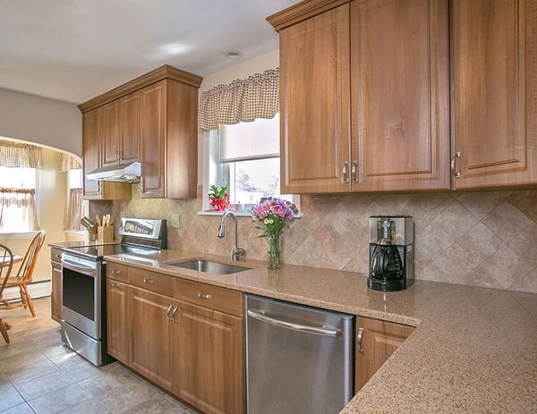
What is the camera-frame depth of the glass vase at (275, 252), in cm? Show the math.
Opposite edges: (274, 234), (274, 269)
True size parallel to the image plane ≈ 22.0 cm
Apparent size = 269 - 234 = 35 px
Focal length ≈ 350 px
Distance from the camera = focal length * true size / apparent size = 350 * 22.0 / 35 = 220.0 cm
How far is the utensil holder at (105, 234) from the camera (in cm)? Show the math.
Opposite edges: (105, 225), (105, 243)
True size parallel to the image plane ≈ 19.2 cm
Apparent size = 243 - 225 = 18 px
Distance from the camera = focal length * true size / apparent size = 350 * 19.2 / 18 = 373.3 cm
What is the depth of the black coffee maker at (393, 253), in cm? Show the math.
Opposite edges: (391, 215), (389, 291)
True size parallel to the image plane ≈ 37.3 cm
Apparent size = sqrt((391 - 389)^2 + (291 - 215)^2) = 76 px
Distance from the camera = focal length * true size / apparent size = 350 * 37.3 / 76 = 171.8 cm
